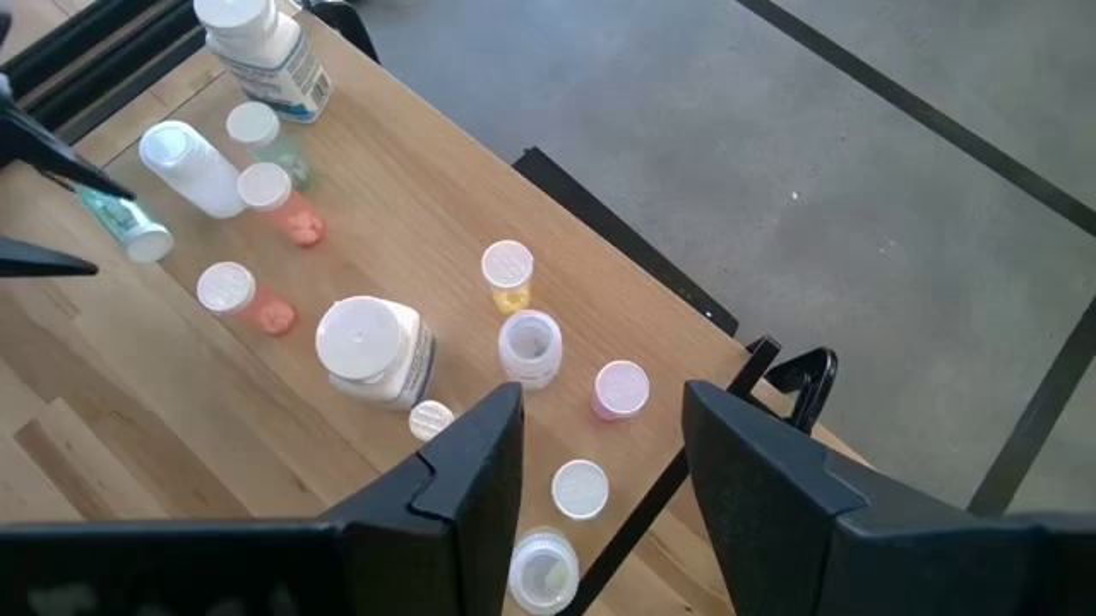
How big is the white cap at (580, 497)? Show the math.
Real size ≈ 3.0 cm
Opposite edges: (580, 461), (580, 519)
Size in the image = 519 - 461 = 58 px
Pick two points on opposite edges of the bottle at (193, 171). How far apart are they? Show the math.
Real size ≈ 3.1 cm
Opposite edges: (178, 190), (213, 148)
Size in the image = √((213 - 178)² + (190 - 148)²) = 55 px
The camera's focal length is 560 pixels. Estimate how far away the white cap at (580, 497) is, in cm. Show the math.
Depth = focal length × real size / size in the image = 560 × 3.0 / 58 = 29.0 cm
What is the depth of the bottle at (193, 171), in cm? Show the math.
Depth = focal length × real size / size in the image = 560 × 3.1 / 55 = 31.6 cm
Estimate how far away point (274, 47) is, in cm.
32.3
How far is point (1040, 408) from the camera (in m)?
1.377
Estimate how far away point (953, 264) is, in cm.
147.8
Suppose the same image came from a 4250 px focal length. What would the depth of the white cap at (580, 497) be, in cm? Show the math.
Depth = focal length × real size / size in the image = 4250 × 3.0 / 58 = 219.8 cm
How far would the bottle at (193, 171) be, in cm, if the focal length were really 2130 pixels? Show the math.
Depth = focal length × real size / size in the image = 2130 × 3.1 / 55 = 120.1 cm
